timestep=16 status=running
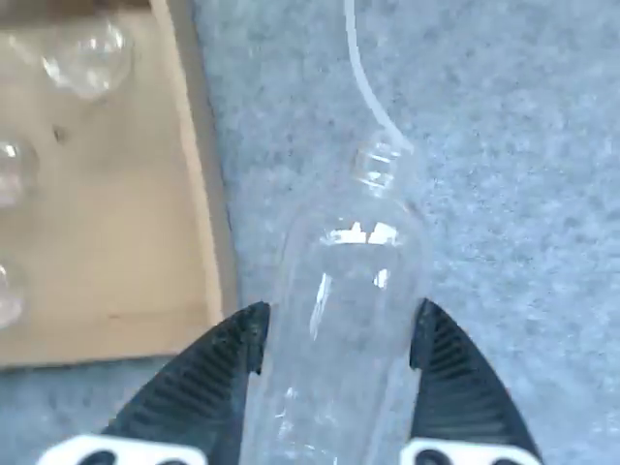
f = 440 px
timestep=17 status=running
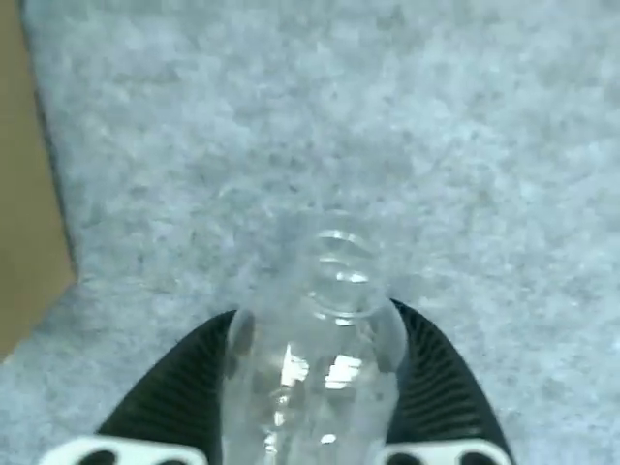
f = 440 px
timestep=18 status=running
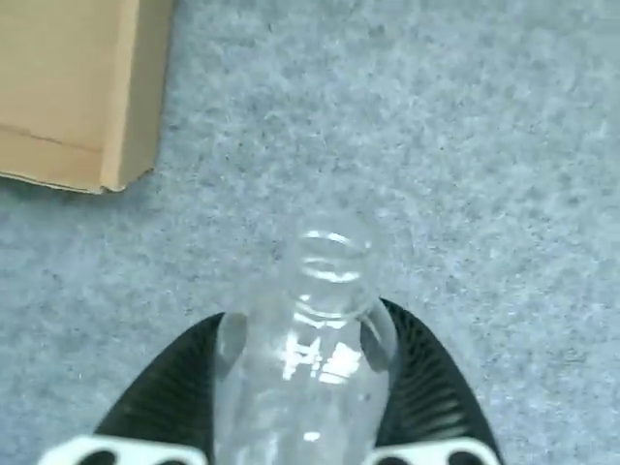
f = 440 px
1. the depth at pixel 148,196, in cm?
Around 18.0cm.
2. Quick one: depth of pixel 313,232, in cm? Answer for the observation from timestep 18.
Somewhere near 18.4cm.
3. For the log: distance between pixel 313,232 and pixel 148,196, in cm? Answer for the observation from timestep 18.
About 7.0cm.
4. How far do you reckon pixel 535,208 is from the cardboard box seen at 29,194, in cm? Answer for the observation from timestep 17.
~11.2cm
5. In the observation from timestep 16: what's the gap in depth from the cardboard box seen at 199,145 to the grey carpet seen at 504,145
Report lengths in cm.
My estimate is 3.4cm.
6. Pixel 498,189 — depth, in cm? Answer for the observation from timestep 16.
Depth: 19.6cm.
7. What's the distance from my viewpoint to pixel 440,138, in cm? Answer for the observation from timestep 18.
Roughly 17.5cm from the viewpoint.
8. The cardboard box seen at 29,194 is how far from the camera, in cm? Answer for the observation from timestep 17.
The depth is 9.3cm.
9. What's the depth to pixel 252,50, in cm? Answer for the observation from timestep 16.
I'd say 18.9cm.
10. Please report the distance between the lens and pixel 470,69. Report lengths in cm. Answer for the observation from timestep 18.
Looks like 16.7cm.
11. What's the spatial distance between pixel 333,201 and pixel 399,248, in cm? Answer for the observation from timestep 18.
My estimate is 3.6cm.
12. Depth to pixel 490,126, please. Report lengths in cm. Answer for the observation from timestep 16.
Pixel 490,126 sits about 19.2cm away.
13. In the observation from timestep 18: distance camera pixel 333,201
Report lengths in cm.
The camera is 18.3cm from pixel 333,201.
